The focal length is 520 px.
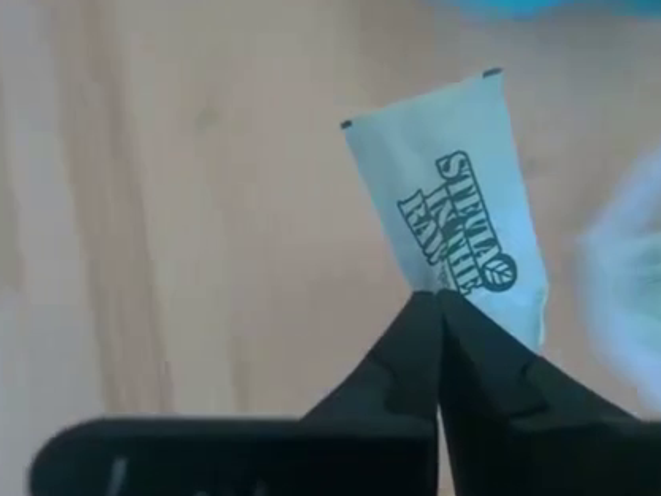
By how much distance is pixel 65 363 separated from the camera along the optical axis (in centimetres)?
19.1

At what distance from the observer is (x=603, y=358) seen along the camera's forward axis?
0.634 ft

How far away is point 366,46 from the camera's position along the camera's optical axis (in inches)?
8.10

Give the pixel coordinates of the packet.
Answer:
(460, 281)

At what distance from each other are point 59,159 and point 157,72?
0.159 ft

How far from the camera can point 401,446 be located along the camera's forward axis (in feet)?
0.114

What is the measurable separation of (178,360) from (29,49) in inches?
5.07

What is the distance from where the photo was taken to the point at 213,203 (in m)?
0.198

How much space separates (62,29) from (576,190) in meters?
0.210

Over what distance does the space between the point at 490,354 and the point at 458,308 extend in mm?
20

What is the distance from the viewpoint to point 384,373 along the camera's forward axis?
0.068m

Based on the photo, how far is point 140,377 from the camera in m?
0.191

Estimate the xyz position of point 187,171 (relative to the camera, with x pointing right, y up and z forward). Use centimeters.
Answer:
(-5.3, 2.9, 19.9)

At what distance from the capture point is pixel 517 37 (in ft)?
0.678

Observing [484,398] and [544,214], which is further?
[544,214]

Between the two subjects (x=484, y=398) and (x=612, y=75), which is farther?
(x=612, y=75)

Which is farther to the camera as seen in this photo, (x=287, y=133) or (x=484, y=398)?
(x=287, y=133)

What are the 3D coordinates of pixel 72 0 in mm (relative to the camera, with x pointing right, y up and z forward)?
(-98, 95, 204)
